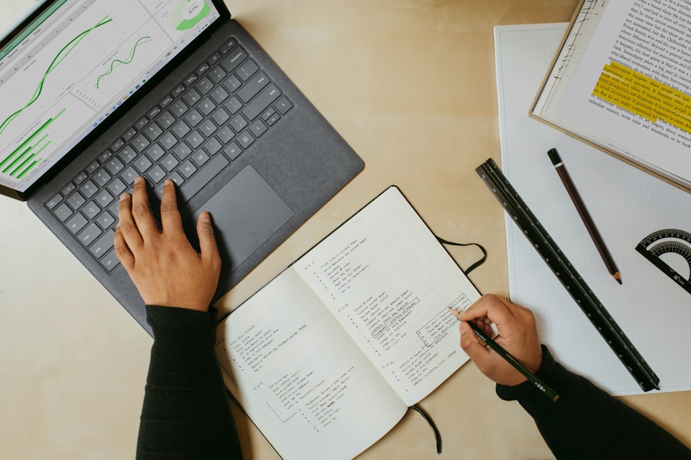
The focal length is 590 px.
From the camera, how far is the laptop keyboard (cm)? Say it as you would aloud.
Answer: sixty-four centimetres
For this image, determine the depth of the black ruler near (566,274). Use cm. Say it as you would aloud.
Answer: sixty-six centimetres
What distance is the keyboard key near (202,177) from the camera at (cm)? Say it as you would aloud.
Answer: sixty-four centimetres
How far from the camera would you say the pencil near (584,215) is (cm)? Say it as you would aloud.
Answer: sixty-six centimetres
Determine whether pixel (540,16) is located at a distance greater than 50 centimetres from the camera. Write 1 for yes and 0 for no.
Answer: 1
How far is pixel (382,202) from me, looking through this camera (cm)? Say it as you would aloud.
Answer: sixty-six centimetres
